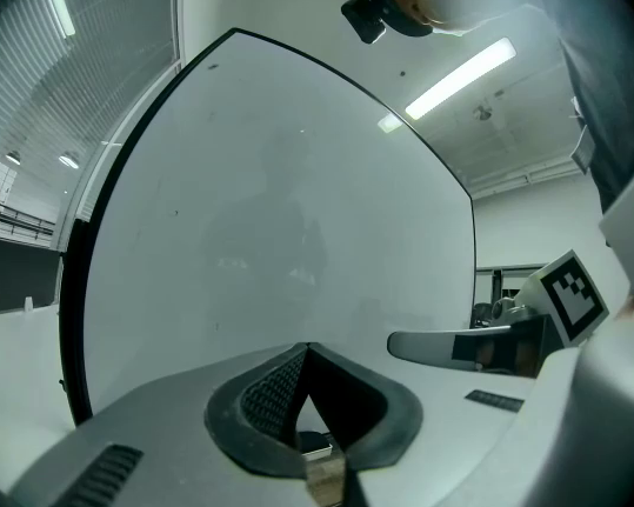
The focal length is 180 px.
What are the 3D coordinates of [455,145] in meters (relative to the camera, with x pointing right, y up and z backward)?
(1.758, 1.376, -1.712)

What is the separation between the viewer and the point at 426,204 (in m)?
0.419

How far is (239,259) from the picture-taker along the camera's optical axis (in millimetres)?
201

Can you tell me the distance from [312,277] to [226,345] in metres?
0.141

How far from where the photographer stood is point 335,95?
31.0cm

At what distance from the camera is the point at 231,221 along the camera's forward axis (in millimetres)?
200

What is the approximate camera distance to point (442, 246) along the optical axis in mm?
444

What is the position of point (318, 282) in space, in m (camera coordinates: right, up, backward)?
(0.002, -0.042, -0.249)

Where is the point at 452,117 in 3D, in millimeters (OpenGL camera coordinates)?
(1511, 1527, -1406)

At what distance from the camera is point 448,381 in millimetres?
441

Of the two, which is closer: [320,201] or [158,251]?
[158,251]

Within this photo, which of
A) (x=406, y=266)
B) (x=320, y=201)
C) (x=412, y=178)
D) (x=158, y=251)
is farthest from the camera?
(x=412, y=178)

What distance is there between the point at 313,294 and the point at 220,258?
13.1 cm

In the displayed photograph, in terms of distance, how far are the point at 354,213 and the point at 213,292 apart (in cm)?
24.1

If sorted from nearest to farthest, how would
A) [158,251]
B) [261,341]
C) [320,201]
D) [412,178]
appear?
[158,251], [261,341], [320,201], [412,178]

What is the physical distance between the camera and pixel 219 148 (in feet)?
0.644

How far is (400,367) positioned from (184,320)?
15.97 inches

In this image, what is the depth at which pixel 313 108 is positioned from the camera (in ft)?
0.909

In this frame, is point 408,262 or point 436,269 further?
point 436,269

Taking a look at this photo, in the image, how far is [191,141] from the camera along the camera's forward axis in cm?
17.8

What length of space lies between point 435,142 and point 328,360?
2.707 metres

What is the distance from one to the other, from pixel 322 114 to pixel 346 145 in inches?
2.94

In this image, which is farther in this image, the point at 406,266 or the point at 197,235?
the point at 406,266
